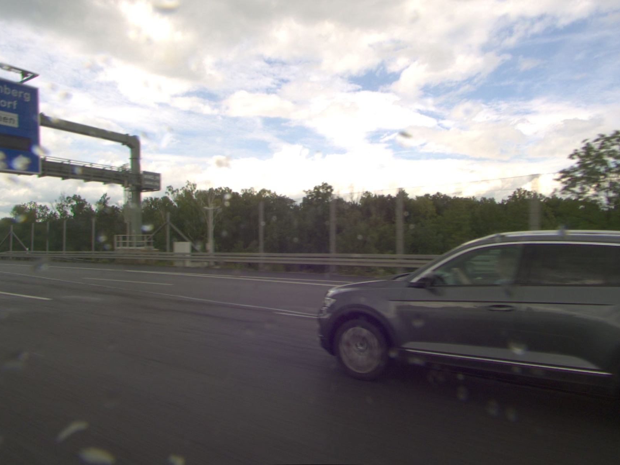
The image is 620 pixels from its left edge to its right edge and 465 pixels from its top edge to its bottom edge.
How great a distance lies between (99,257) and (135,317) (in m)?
28.3

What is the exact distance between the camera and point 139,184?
3174cm

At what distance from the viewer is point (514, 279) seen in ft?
11.1

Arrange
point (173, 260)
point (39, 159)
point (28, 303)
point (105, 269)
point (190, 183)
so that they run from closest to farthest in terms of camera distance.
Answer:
point (28, 303)
point (105, 269)
point (39, 159)
point (173, 260)
point (190, 183)

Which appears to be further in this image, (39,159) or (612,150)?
(612,150)

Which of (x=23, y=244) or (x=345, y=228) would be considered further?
(x=345, y=228)

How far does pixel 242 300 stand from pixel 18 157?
20895 millimetres

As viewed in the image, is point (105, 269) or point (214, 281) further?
point (105, 269)

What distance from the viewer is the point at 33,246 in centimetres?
4736

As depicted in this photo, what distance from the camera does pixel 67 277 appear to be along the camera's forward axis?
17066 mm

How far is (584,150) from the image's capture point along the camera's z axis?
1527 inches

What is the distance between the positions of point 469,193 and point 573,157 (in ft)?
109

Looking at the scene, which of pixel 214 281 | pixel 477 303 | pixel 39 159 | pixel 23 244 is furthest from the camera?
pixel 23 244

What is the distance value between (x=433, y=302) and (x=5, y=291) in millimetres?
13901

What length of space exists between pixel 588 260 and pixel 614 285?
0.26 meters

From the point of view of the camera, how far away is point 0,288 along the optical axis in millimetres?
13017

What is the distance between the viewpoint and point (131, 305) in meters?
9.11

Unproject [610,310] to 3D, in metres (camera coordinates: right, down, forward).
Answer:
(2.32, 0.58, 2.90)

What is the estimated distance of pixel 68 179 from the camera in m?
27.5

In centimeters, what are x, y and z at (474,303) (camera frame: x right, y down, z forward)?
(151, 62, 344)

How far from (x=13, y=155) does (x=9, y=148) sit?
43 centimetres

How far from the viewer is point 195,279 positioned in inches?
621

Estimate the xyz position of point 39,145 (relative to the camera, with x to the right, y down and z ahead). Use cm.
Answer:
(-1764, -542, 2515)
